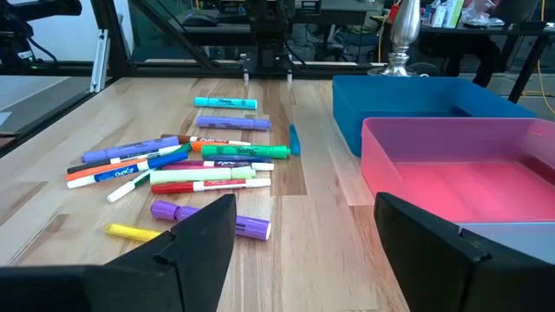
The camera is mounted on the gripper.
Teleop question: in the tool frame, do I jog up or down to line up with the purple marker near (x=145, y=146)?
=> down
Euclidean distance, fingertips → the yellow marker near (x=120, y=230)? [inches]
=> 9.3 inches
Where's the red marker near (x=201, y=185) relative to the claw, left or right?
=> left
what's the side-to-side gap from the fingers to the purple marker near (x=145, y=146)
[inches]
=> 7.9 inches left
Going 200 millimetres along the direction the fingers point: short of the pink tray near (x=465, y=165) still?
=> yes
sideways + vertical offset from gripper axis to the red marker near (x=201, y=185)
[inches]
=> 4.2 inches left; 3.6 inches down
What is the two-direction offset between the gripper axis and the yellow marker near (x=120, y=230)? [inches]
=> 6.6 inches left; 4.1 inches down
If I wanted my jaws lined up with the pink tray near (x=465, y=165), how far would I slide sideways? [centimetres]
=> 24.3 centimetres right
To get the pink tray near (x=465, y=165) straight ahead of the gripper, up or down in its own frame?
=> down
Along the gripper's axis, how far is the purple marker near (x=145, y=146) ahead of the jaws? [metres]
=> 0.265 metres
